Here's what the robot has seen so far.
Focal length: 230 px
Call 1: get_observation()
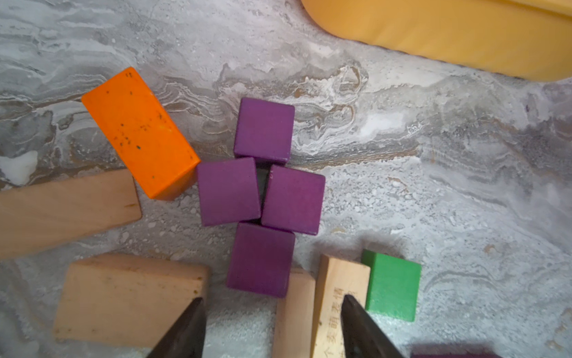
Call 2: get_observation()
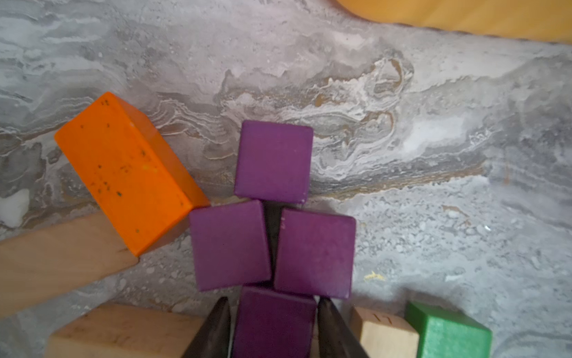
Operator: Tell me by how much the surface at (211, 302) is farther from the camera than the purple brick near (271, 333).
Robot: Around 2.8 cm, I think.
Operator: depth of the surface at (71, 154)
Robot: The depth is 8.9 cm.
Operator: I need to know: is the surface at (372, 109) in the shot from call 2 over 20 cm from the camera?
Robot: nope
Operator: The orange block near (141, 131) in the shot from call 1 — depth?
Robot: Its depth is about 10.9 cm.
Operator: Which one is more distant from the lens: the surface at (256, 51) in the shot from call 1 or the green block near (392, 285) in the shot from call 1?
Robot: The surface at (256, 51) in the shot from call 1 sits farther back.
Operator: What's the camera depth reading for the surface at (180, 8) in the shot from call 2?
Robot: Looks like 12.5 cm.
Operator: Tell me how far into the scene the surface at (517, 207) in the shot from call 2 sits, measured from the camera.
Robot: It's roughly 12.3 cm from the lens.
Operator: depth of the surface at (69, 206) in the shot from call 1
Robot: Close to 11.4 cm.
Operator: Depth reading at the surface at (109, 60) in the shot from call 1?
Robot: Maybe 13.9 cm.
